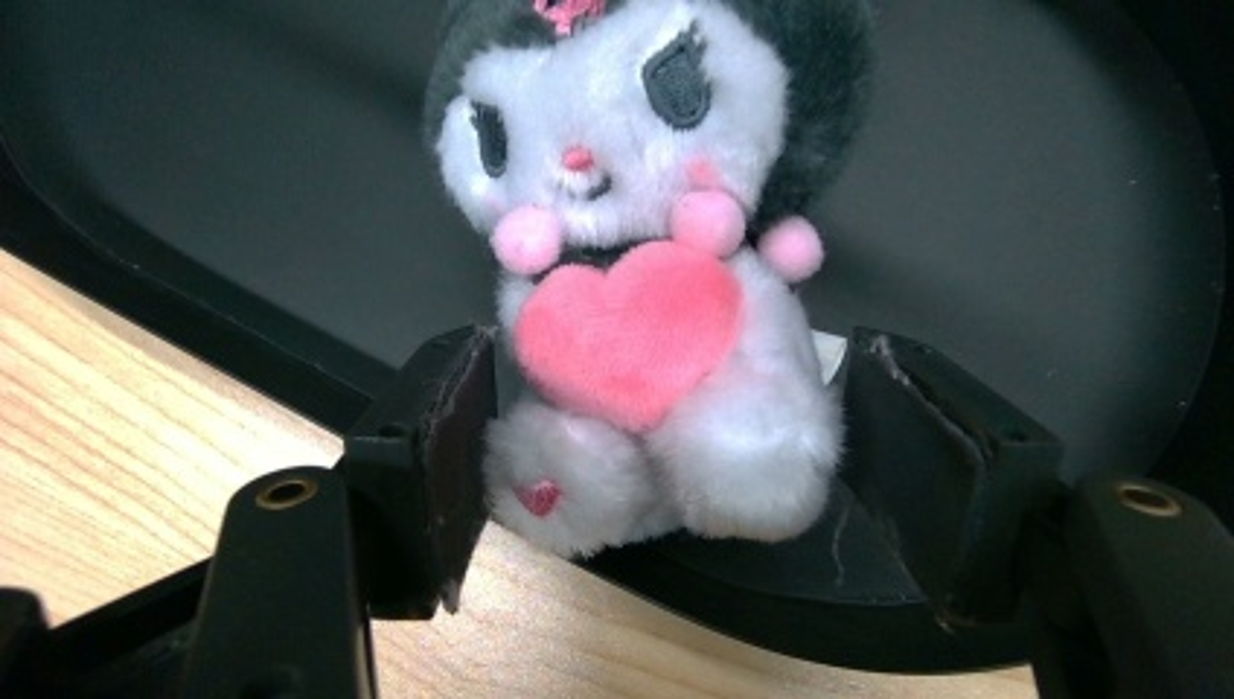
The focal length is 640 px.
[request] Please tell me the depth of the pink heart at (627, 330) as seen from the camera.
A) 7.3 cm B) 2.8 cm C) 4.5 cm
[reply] A) 7.3 cm
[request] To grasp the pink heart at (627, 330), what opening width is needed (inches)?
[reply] 0.8 in
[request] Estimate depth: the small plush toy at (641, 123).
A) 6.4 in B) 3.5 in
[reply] B) 3.5 in
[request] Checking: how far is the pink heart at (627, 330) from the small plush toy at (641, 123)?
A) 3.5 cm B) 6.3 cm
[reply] A) 3.5 cm
